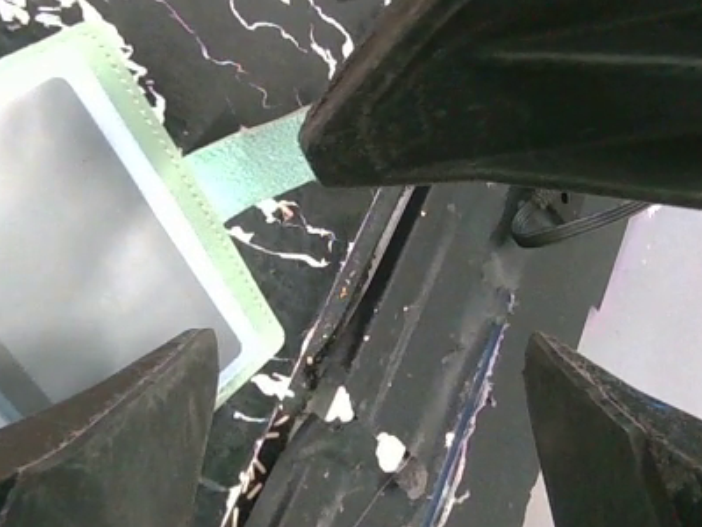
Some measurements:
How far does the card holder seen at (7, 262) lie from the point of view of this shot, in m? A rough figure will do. It's 0.16 meters away.
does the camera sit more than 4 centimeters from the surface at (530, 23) Yes.
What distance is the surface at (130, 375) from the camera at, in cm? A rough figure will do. Estimated at 11 centimeters.
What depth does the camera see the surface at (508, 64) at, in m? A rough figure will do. Looks like 0.09 meters.
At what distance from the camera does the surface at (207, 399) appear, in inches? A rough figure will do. Depth: 6 inches.
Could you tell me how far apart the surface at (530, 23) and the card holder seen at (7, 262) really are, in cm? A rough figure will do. Best guess: 12 centimeters.
